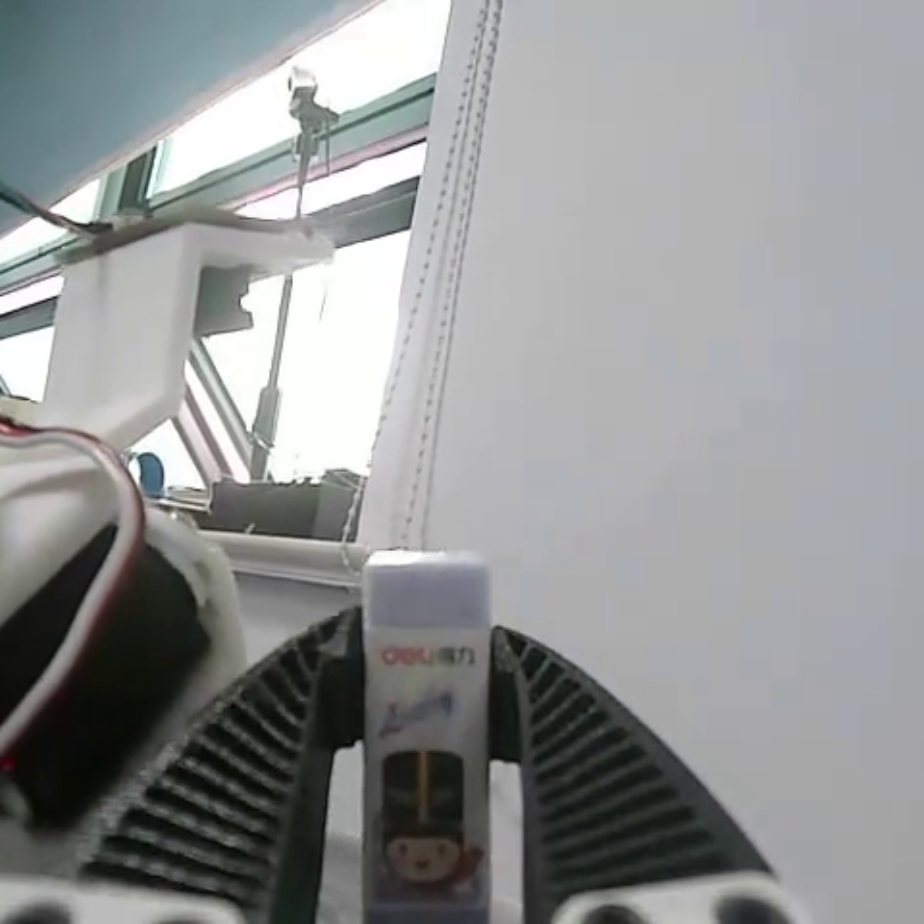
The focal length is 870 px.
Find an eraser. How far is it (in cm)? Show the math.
Position in the image: (426, 753)
Edge pixels: (364, 737), (487, 737)
Apparent size = 487 - 364 = 123 px
Real size: about 1.8 cm
Distance from the camera = focal length * real size / apparent size = 870 * 1.8 / 123 = 12.7 cm
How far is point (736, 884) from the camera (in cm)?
7.4
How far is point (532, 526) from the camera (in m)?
0.589
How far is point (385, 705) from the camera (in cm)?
12.4
